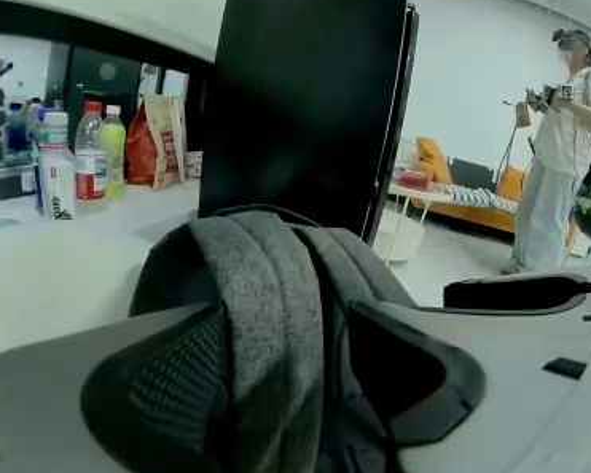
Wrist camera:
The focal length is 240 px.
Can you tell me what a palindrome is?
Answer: It's a word or phrase that reads the same forwards and backwards, such as 'level'.
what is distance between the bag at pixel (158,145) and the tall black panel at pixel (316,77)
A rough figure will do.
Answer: 45 cm
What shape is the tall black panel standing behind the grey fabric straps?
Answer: Roughly rectangular
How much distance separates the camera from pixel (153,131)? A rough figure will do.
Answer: 52 cm
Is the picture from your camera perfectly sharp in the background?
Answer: No, the background looks somewhat soft and lacks fine detail.
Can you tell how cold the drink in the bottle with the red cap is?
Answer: No, I can't tell the drink's temperature from a photo.
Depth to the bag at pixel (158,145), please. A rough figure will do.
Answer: 54 cm
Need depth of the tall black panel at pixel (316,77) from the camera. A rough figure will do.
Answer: 34 cm
